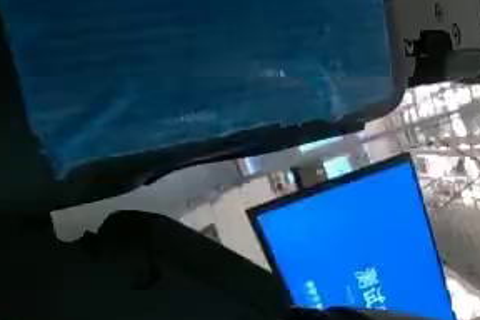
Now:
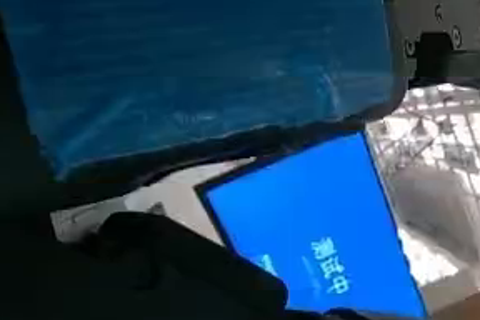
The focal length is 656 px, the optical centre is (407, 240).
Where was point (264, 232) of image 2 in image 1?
[311, 259]
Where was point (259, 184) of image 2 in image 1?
[308, 211]
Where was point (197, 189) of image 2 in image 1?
[249, 213]
